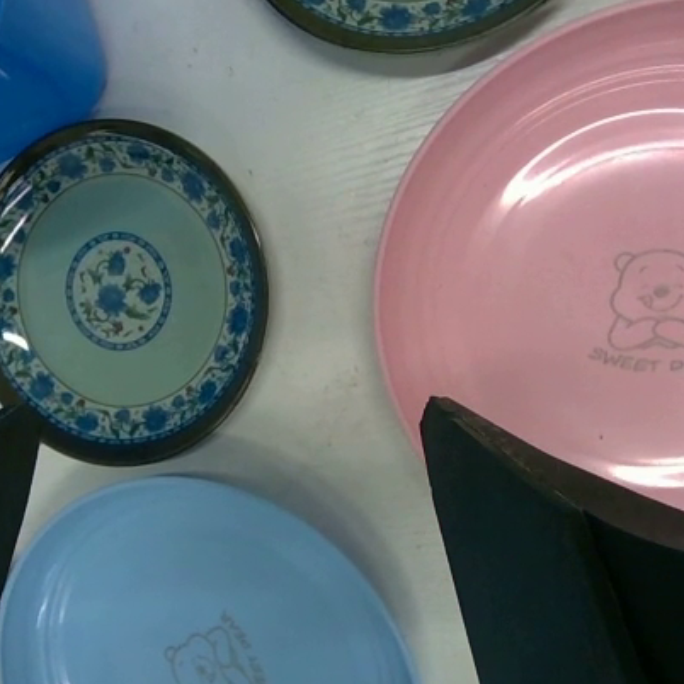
to get centred horizontally in the frame, the pink plate at (586, 256) needs to go left.
From the camera's view, relative to the small teal patterned plate at (118, 273), the pink plate at (586, 256) is on the right.
